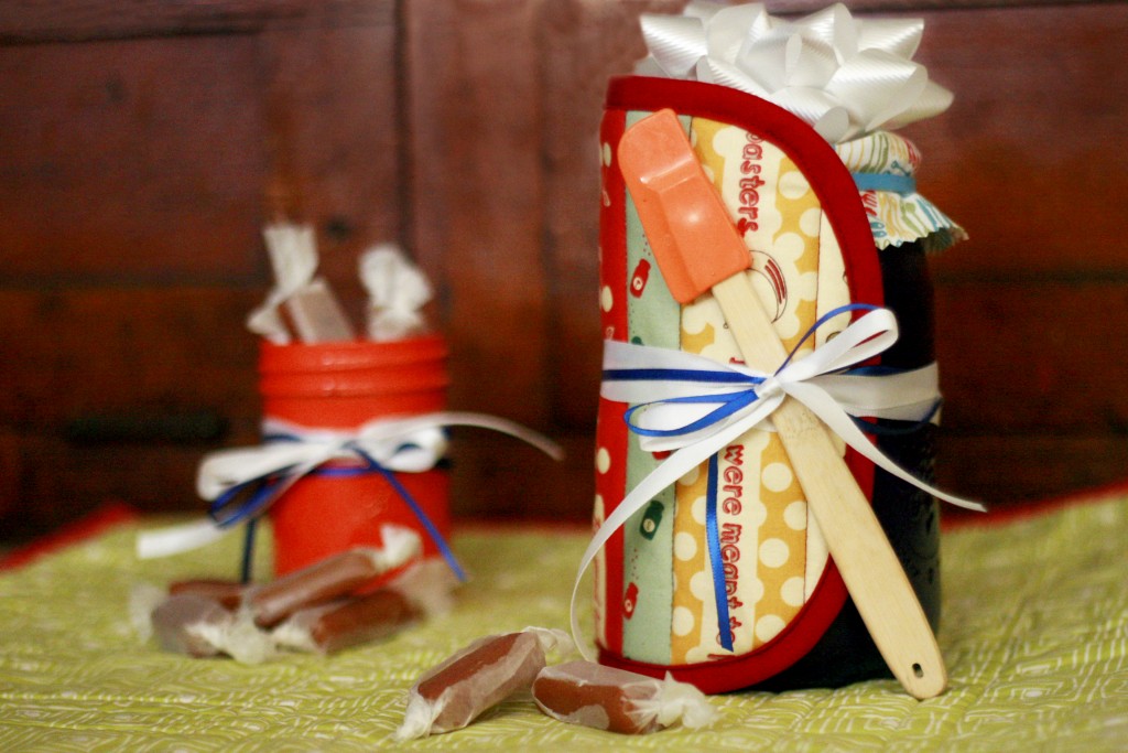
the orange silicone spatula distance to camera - 52.6 centimeters
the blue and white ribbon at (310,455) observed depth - 65.5 centimeters
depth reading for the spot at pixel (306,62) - 82.3 centimeters
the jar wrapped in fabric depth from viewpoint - 53.1 centimeters
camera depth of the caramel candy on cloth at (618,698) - 50.7 centimeters
